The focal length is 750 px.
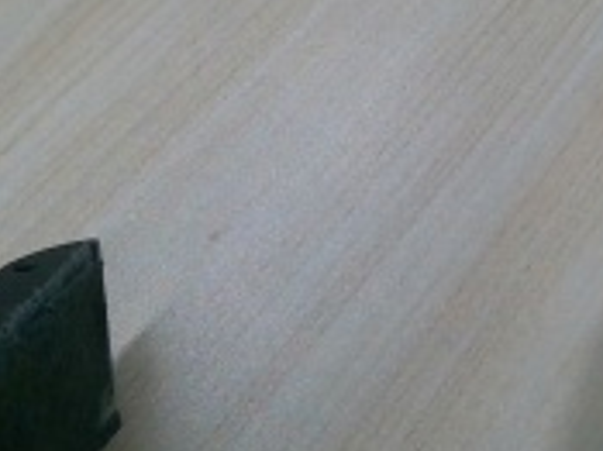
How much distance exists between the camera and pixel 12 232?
119 millimetres

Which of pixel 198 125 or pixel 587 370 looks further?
pixel 198 125

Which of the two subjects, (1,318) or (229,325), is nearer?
(1,318)

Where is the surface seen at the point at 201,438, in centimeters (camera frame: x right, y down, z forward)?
(-1.4, 2.9, 10.2)

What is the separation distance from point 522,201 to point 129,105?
0.068 m

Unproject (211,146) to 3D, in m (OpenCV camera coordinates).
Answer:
(-0.015, -0.013, 0.125)

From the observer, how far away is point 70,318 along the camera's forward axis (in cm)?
8.0

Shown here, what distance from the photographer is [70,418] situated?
80mm

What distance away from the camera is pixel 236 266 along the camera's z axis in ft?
0.376

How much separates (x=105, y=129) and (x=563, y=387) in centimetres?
8.3

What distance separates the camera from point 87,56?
0.135 meters

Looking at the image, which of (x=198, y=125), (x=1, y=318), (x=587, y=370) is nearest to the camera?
(x=1, y=318)

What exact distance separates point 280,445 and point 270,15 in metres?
0.078

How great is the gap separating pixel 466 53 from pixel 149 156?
5.9 cm

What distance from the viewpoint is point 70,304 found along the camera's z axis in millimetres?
80

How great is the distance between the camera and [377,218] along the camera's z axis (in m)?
0.118

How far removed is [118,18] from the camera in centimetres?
13.9

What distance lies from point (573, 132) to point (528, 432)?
2.05 inches

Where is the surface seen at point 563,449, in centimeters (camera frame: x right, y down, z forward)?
(3.6, 3.1, 10.0)

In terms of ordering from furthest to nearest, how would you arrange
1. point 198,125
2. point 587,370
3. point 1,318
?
point 198,125 > point 587,370 > point 1,318

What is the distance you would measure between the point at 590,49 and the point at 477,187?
1.48 inches

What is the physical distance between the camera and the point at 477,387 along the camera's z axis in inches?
4.10

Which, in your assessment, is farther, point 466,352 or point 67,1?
point 67,1
